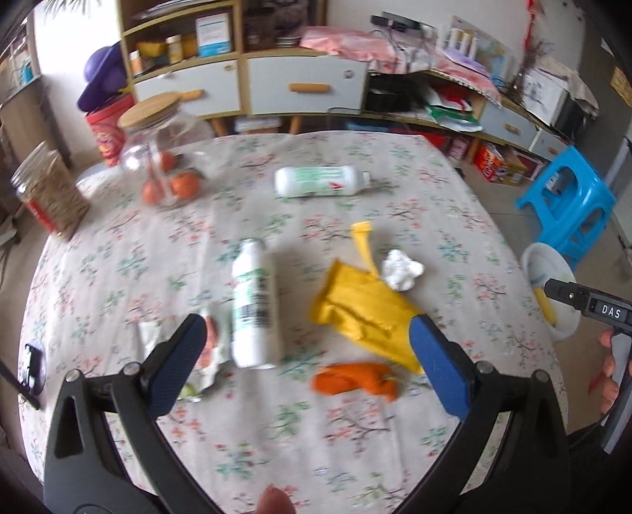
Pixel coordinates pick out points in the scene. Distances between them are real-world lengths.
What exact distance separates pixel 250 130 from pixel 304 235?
69.3cm

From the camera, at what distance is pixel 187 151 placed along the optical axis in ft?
0.801

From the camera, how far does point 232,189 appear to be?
0.971ft

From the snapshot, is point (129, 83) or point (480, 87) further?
point (480, 87)

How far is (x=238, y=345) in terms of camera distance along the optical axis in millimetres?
167

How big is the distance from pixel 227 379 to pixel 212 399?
2.2 centimetres

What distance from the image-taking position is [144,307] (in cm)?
20.1

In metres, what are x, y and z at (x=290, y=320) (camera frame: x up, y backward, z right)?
(-0.064, -0.211, -0.015)

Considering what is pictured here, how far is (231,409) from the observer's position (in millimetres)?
158

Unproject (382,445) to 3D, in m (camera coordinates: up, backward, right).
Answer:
(-0.163, -0.145, 0.063)

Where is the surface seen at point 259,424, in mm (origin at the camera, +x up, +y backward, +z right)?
(-140, -154, -38)

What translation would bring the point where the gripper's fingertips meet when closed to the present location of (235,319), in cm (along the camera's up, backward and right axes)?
(-2.2, -5.2, -5.7)

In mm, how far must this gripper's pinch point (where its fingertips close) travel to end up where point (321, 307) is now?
81

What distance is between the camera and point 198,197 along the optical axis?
0.942 feet

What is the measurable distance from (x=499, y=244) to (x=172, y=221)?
44.9 cm

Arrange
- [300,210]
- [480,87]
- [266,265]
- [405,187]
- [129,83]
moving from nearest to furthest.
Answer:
[266,265]
[300,210]
[405,187]
[129,83]
[480,87]

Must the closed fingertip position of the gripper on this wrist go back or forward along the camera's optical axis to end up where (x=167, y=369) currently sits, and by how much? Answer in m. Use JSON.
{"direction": "back", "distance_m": 0.062}

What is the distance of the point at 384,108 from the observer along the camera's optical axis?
2.365 ft

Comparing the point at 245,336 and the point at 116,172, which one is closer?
the point at 245,336

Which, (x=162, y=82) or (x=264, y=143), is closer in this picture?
(x=264, y=143)

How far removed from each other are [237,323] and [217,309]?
0.025 m

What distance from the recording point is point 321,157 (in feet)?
1.151

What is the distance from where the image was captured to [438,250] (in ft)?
0.863

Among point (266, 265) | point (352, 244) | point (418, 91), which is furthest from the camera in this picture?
point (418, 91)

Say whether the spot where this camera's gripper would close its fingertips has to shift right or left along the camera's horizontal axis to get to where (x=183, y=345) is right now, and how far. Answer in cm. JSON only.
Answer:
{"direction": "left", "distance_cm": 4.9}

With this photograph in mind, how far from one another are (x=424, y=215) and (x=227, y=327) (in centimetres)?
27.0

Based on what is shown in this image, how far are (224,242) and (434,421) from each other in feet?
0.903
